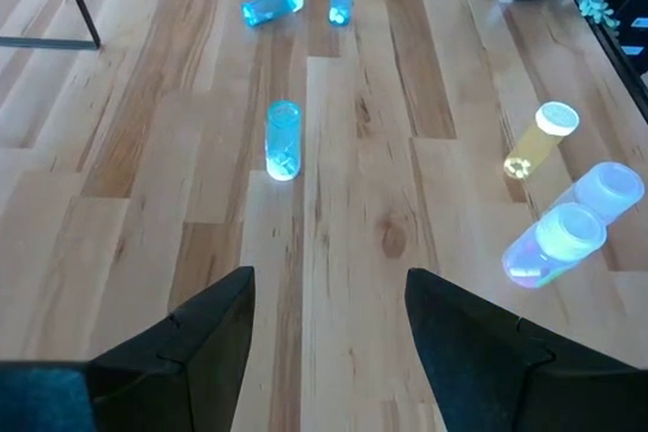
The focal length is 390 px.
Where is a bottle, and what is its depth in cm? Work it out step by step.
Position in the image: (562, 239)
Edges: (509, 277), (595, 214)
Apparent size = √((595 − 509)² + (277 − 214)²) = 107 px
Real size ≈ 6.6 cm
Depth = focal length × real size ÷ apparent size = 390 × 6.6 ÷ 107 = 24.1 cm
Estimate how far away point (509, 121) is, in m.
0.35
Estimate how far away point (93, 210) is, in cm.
28.3
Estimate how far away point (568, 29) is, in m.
0.42
